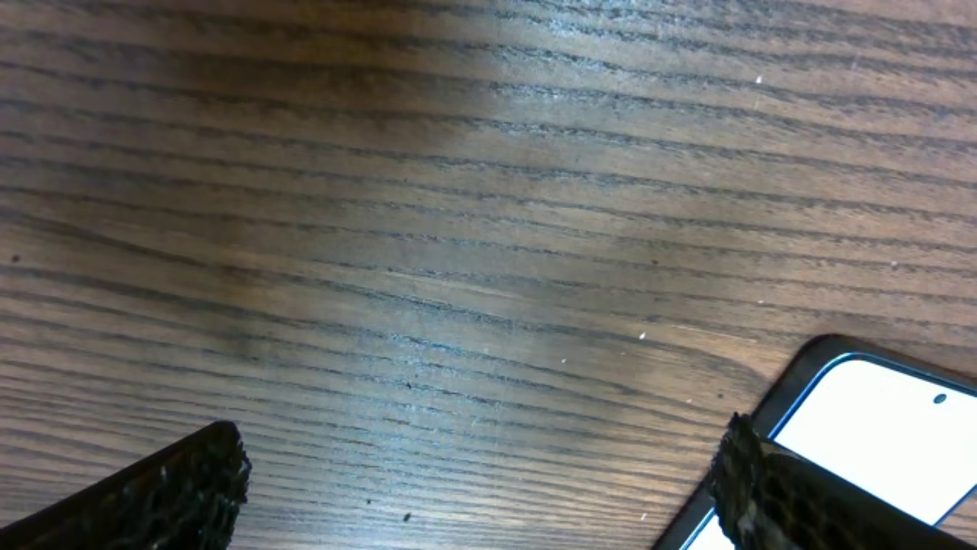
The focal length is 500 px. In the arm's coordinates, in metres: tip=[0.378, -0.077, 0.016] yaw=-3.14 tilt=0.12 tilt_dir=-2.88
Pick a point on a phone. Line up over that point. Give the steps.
Phone: pixel (877, 419)
Spot straight below the gripper: (474, 379)
Error right in the image ≈ 0.103 m
Error up in the image ≈ -0.014 m
Image right, in the arm's axes = (cos(yaw), sin(yaw)) = (cos(-3.14), sin(-3.14)) = (-1.000, -0.002)
Image up, in the arm's axes = (-sin(yaw), cos(yaw)) = (0.002, -1.000)
Move = error right * image right + error up * image up = 0.103 * (-1.000, -0.002) + (-0.014) * (0.002, -1.000) = (-0.103, 0.014) m
Target = tip + move = (0.378, -0.077) + (-0.103, 0.014) = (0.275, -0.063) m
Distance to move = sqrt((-0.103)^2 + 0.014^2) = 0.104 m
Lined up before moving (within 0.02 m)? 0.104 >= 0.02, so no
